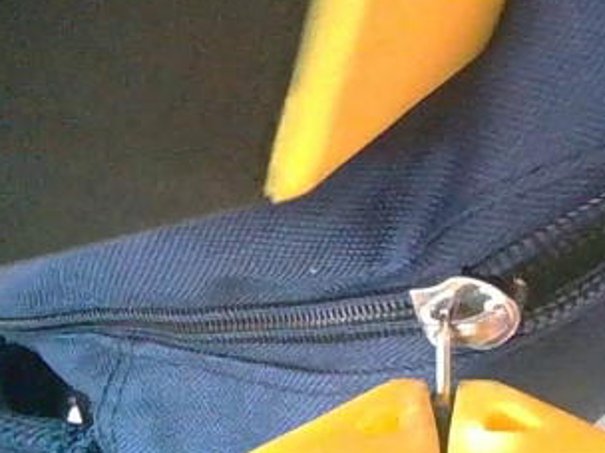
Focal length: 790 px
the spot at pixel (205, 424) camera depth (m): 0.140
the spot at pixel (562, 16) camera depth (m): 0.092
the spot at pixel (229, 420) camera depth (m): 0.136
